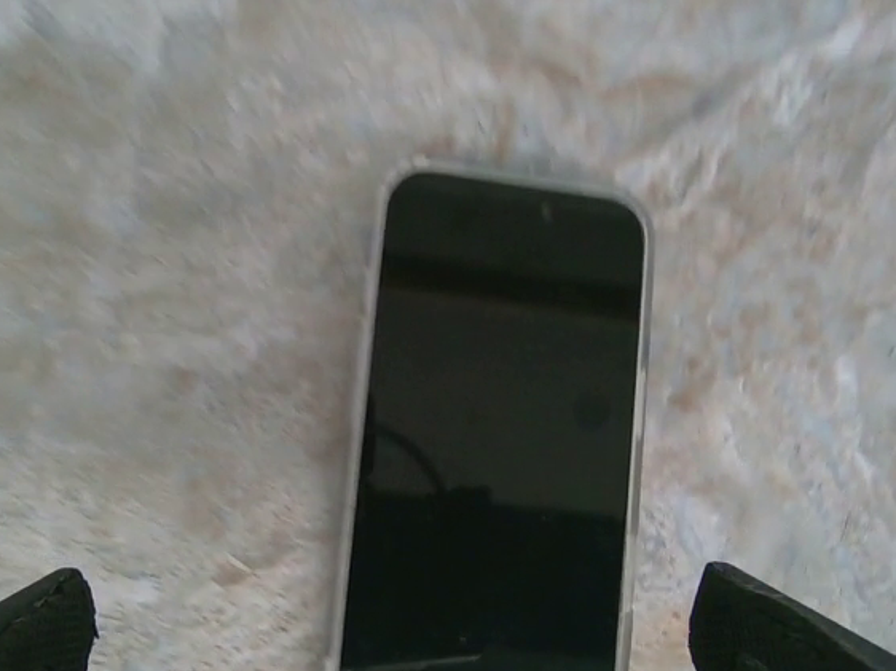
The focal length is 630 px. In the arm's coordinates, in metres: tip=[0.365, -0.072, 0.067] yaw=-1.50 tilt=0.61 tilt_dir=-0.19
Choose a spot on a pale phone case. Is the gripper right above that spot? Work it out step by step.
Pale phone case: pixel (357, 480)
Spot straight below the gripper: (352, 548)
Gap right in the picture ≈ 0.001 m
Gap up in the picture ≈ 0.016 m
Picture right, in the arm's axes = (cos(yaw), sin(yaw)) = (cos(-1.50), sin(-1.50)) = (0.071, -0.997)
Picture up, in the arm's axes = (-sin(yaw), cos(yaw)) = (0.997, 0.071)
Move = gap right · picture right + gap up · picture up = 0.001 · (0.071, -0.997) + 0.016 · (0.997, 0.071) = (0.016, 0.000) m
Goal = tip + move = (0.365, -0.072) + (0.016, 0.000) = (0.381, -0.072) m
Length of the move = √(0.016² + 0.000²) = 0.016 m
Lined up (within 0.02 m)? 0.016 < 0.02, so yes
